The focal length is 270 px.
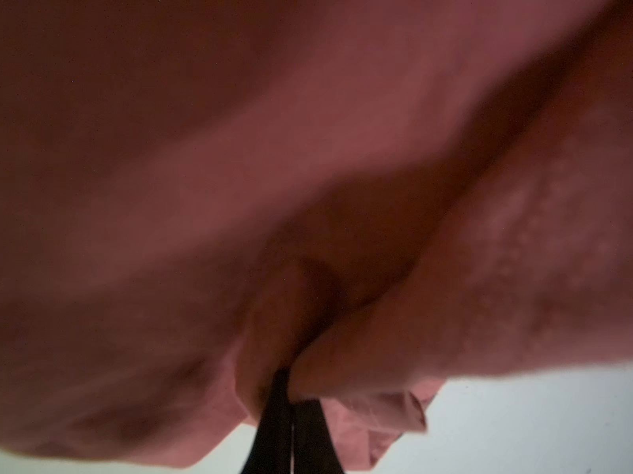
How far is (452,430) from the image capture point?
0.595 ft

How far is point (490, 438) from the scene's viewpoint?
0.189 metres

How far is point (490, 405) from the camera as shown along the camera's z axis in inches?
7.03

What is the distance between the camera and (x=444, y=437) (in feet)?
0.600

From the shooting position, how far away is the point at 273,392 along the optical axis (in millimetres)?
80

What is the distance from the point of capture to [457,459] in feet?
0.627

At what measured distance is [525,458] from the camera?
20.0 centimetres

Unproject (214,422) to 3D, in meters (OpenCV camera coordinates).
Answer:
(-0.050, 0.085, 0.125)

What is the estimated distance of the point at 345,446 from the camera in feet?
0.489

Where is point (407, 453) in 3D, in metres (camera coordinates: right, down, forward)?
(0.059, 0.135, 0.183)

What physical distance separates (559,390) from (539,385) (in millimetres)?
16

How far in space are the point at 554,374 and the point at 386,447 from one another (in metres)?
0.113

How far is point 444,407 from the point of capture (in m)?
0.174

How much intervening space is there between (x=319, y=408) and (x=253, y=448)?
0.021m

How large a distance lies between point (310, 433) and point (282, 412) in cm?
1.0

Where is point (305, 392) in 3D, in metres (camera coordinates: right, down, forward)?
(-0.004, 0.045, 0.081)
